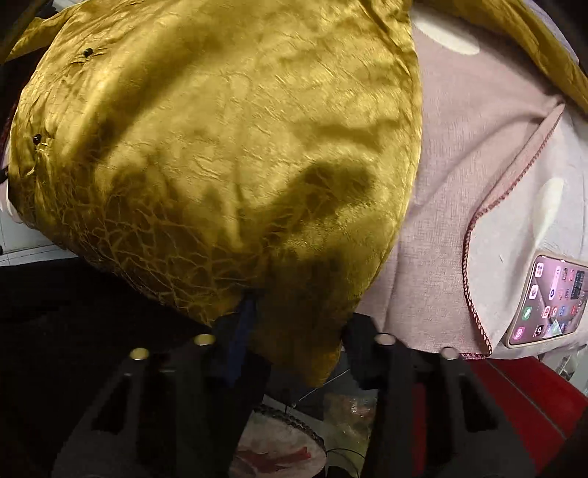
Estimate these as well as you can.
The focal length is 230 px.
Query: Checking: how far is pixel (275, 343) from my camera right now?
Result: 11.4 cm
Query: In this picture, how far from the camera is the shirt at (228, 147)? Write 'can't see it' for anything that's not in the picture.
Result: 10.3 cm
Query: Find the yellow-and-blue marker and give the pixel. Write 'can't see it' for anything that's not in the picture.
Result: can't see it
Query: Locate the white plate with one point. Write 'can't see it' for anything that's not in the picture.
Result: can't see it
